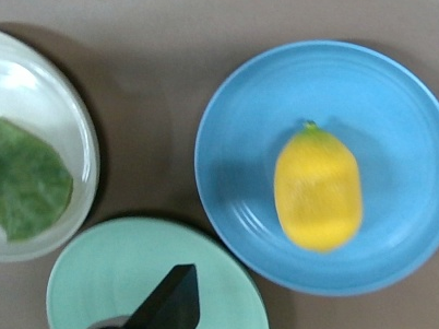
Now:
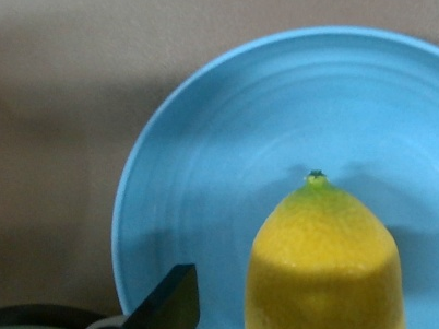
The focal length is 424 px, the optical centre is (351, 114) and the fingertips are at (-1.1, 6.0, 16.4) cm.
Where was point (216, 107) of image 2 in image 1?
[253, 84]
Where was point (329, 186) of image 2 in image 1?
[318, 129]
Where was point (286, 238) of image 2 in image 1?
[295, 155]
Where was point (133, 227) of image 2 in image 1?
[206, 156]
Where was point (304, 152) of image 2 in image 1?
[303, 110]
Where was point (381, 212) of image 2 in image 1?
[349, 144]
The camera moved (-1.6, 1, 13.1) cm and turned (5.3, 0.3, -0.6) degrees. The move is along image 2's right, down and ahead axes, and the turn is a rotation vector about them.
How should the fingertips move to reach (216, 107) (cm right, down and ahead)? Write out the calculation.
Same point in image 1: (253, 84)
Lens distortion: small
Corrected for the turn = (253, 84) rotated by (-5.3, -0.3, 0.6) degrees = (251, 122)
Disparity in x = 251 - 216 = 35 px
Pixels from centre = 251 - 351 = -100 px
Depth = (focal length * move right - pixels from centre * move ahead) / disparity = (424 * (-1.6) - (-100) * 13.1) / 35 = (-678.4 - (-1310)) / 35 = 631.6 / 35 = 18.0 cm
Right of the camera = (x - centre x) * depth / focal length = (216 - 351) * 18.0 / 424 = -5.7 cm
Down from the camera = (y - centre y) * depth / focal length = (107 - 114) * 18.0 / 424 = -0.3 cm
Offset = (right, down, depth) - fingertips = (-5.7, -0.3, 18.0) - (-1.1, 6.0, 16.4) = (-4.6, -6.3, 1.6) cm
Between the fingers? no
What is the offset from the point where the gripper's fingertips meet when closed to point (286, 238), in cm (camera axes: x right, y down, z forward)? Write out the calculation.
Same point in image 1: (295, 155)
Lens distortion: small
Corrected for the turn = (295, 155) rotated by (-5.3, -0.3, 0.6) degrees = (291, 194)
Disparity in y = 194 - 238 = -44 px
Pixels from centre = 194 - 114 = 80 px
Depth = (focal length * move down - pixels from centre * move ahead) / disparity = (424 * 1 - 80 * 13.1) / (-44) = (424 - 1048) / (-44) = -624 / (-44) = 14.2 cm
Right of the camera = (x - centre x) * depth / focal length = (286 - 351) * 14.2 / 424 = -2.2 cm
Down from the camera = (y - centre y) * depth / focal length = (238 - 114) * 14.2 / 424 = 4.2 cm
Offset = (right, down, depth) - fingertips = (-2.2, 4.2, 14.2) - (-1.1, 6.0, 16.4) = (-1.1, -1.8, -2.2) cm
Between the fingers? no
